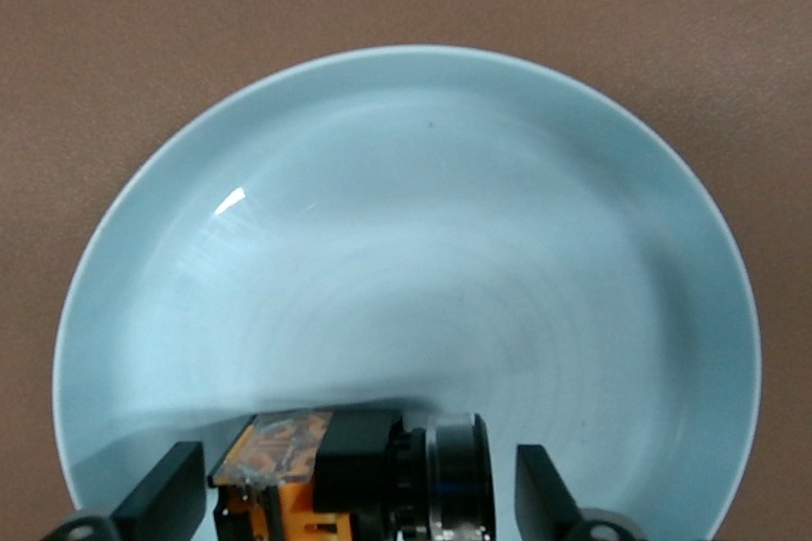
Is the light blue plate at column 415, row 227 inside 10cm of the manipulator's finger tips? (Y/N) Y.
